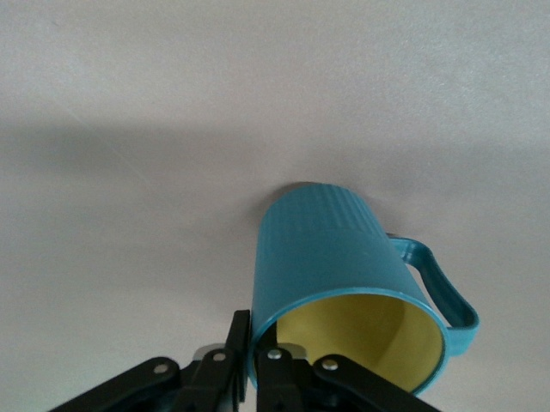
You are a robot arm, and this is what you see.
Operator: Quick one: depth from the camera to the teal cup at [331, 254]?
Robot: 139 millimetres
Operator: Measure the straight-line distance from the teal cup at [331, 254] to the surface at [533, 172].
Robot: 158 millimetres
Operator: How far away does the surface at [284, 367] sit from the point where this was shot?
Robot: 109 millimetres
